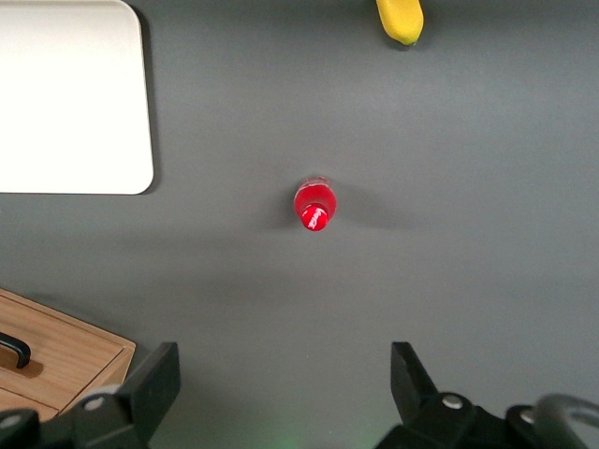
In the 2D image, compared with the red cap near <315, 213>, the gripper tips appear lower.
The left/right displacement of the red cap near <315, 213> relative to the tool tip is 0.021 metres right.
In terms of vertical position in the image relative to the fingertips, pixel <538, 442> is further down.
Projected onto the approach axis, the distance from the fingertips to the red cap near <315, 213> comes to 0.231 metres.
